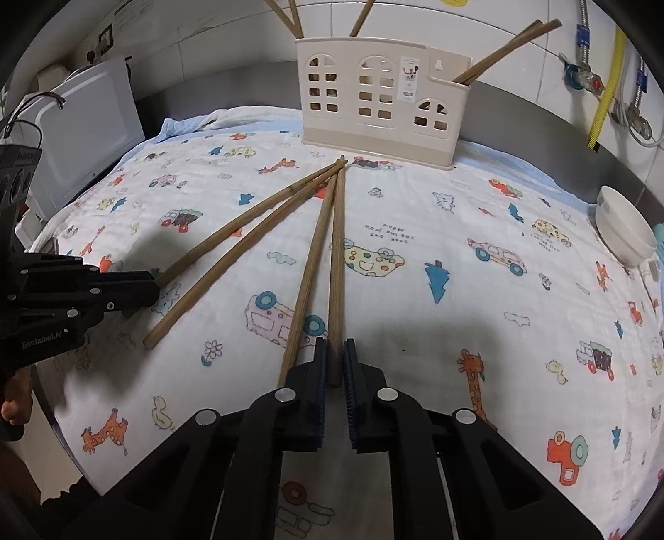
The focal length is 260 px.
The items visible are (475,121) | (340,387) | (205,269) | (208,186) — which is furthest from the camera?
(475,121)

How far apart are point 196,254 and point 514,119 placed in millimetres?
440

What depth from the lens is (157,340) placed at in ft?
0.42

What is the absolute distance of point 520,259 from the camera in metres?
0.17

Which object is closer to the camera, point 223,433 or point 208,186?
point 223,433

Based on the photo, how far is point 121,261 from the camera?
172 millimetres

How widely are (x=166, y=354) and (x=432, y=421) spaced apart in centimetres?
14.1

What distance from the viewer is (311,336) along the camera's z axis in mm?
133

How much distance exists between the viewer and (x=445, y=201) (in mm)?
209

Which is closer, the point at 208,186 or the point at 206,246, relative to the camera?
the point at 206,246

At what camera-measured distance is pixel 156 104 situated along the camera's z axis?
37.1cm

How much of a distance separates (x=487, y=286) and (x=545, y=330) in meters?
0.06

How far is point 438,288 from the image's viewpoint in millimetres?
149

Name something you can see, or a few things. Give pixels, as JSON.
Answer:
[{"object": "white ceramic bowl", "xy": [623, 232]}]

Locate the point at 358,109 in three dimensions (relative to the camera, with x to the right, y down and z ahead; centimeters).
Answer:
(3.0, -18.9, 23.3)

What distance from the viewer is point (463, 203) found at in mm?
209

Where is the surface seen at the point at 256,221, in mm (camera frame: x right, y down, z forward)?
(-60, -49, 193)

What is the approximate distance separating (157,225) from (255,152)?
0.15 m
